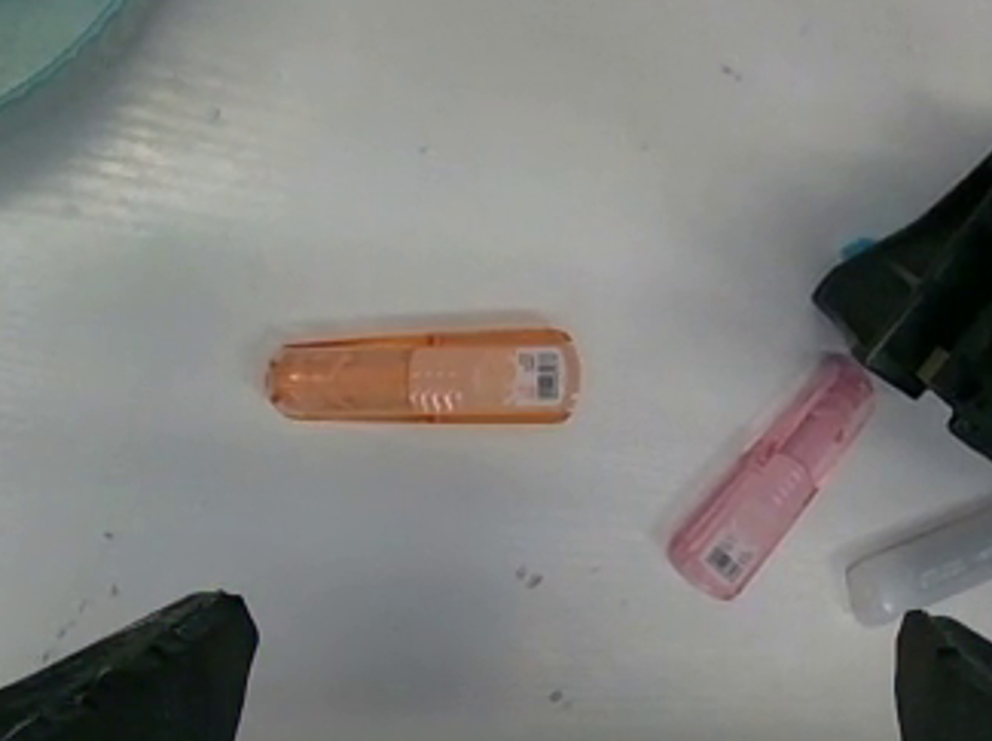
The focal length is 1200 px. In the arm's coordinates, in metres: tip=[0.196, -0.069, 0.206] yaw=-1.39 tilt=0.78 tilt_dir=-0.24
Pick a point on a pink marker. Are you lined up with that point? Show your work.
Pink marker: pixel (764, 480)
Going straight down, the gripper lands at: (325, 429)
Offset right in the picture ≈ 0.132 m
Offset up in the picture ≈ -0.020 m
Picture right, in the arm's axes = (cos(yaw), sin(yaw)) = (cos(-1.39), sin(-1.39)) = (0.180, -0.984)
Picture up, in the arm's axes = (-sin(yaw), cos(yaw)) = (0.984, 0.180)
Move = offset right × picture right + offset up × picture up = 0.132 × (0.180, -0.984) + (-0.020) × (0.984, 0.180) = (0.004, -0.133) m
New position = tip + move = (0.196, -0.069) + (0.004, -0.133) = (0.200, -0.202) m
Length of the move = √(0.004² + (-0.133)²) = 0.133 m
Lined up (within 0.02 m)? 0.133 ≥ 0.02, so no
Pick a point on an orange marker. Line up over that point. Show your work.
Orange marker: pixel (419, 373)
Going straight down, the gripper lands at: (325, 429)
Offset right in the picture ≈ 0.024 m
Offset up in the picture ≈ 0.016 m
Picture right, in the arm's axes = (cos(yaw), sin(yaw)) = (cos(-1.39), sin(-1.39)) = (0.180, -0.984)
Picture up, in the arm's axes = (-sin(yaw), cos(yaw)) = (0.984, 0.180)
Move = offset right × picture right + offset up × picture up = 0.024 × (0.180, -0.984) + 0.016 × (0.984, 0.180) = (0.020, -0.021) m
New position = tip + move = (0.196, -0.069) + (0.020, -0.021) = (0.216, -0.090) m
Length of the move = √(0.020² + (-0.021)²) = 0.029 m
Lined up before the move (within 0.02 m)? 0.029 ≥ 0.02, so no
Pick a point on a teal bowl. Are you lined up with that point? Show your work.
Teal bowl: pixel (7, 1)
Going straight down, the gripper lands at: (325, 429)
Offset right in the picture ≈ -0.070 m
Offset up in the picture ≈ 0.101 m
Picture right, in the arm's axes = (cos(yaw), sin(yaw)) = (cos(-1.39), sin(-1.39)) = (0.180, -0.984)
Picture up, in the arm's axes = (-sin(yaw), cos(yaw)) = (0.984, 0.180)
Move = offset right × picture right + offset up × picture up = -0.070 × (0.180, -0.984) + 0.101 × (0.984, 0.180) = (0.087, 0.087) m
New position = tip + move = (0.196, -0.069) + (0.087, 0.087) = (0.283, 0.018) m
Length of the move = √(0.087² + 0.087²) = 0.123 m
Lined up (within 0.02 m)? 0.123 ≥ 0.02, so no
